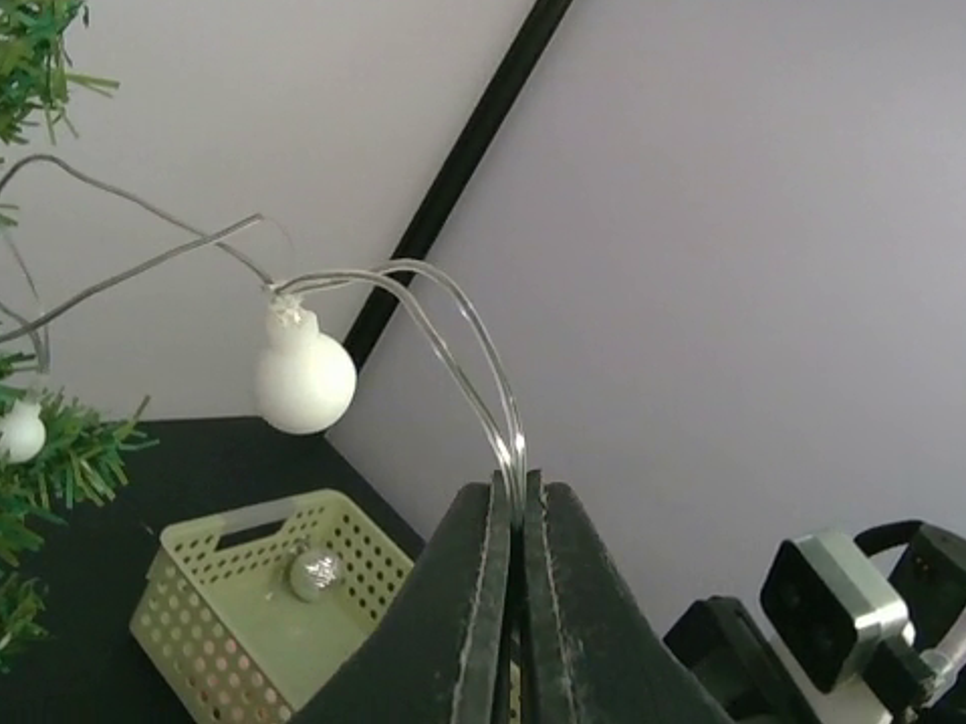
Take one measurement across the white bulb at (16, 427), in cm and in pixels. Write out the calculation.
True size ≈ 1.7 cm
Edges: (16, 404), (16, 462)
Size in the image = 462 - 404 = 58 px
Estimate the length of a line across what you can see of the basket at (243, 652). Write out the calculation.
True size ≈ 22.1 cm
Edges: (170, 684), (347, 499)
Size in the image = √((347 - 170)² + (684 - 499)²) = 256 px
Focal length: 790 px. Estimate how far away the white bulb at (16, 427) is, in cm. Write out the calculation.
Depth = focal length · true size / size in the image = 790 · 1.7 / 58 = 23.2 cm
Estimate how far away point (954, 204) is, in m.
0.741
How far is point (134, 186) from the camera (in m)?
0.712
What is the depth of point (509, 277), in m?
0.979
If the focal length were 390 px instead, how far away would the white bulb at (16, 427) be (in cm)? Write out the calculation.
Depth = focal length · true size / size in the image = 390 · 1.7 / 58 = 11.4 cm
